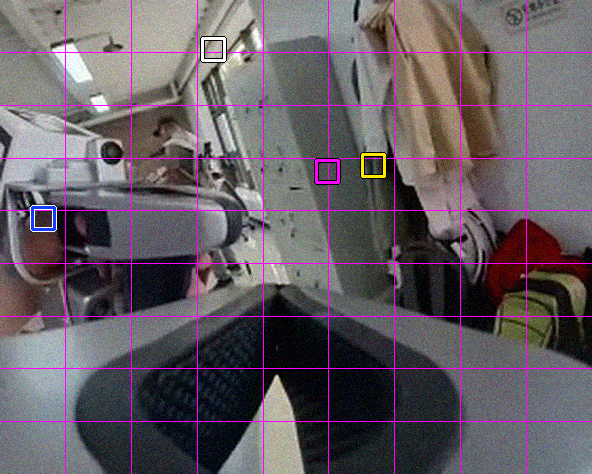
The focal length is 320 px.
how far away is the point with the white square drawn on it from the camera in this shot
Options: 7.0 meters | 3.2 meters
3.2 meters

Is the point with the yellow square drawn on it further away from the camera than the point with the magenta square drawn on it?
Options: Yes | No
No

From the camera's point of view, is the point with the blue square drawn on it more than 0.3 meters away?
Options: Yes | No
No

